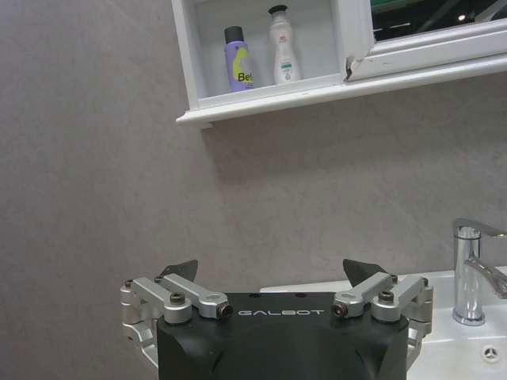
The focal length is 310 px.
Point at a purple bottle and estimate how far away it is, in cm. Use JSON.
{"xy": [238, 58], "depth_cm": 56.0}
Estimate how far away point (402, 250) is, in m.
0.639
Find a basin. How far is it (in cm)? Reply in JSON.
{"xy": [458, 351], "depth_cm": 52.6}
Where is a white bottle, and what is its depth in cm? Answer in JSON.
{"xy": [287, 71], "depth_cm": 56.7}
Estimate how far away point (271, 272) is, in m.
0.684
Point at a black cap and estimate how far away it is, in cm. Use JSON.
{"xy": [233, 32], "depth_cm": 55.8}
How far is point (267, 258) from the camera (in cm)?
68.1
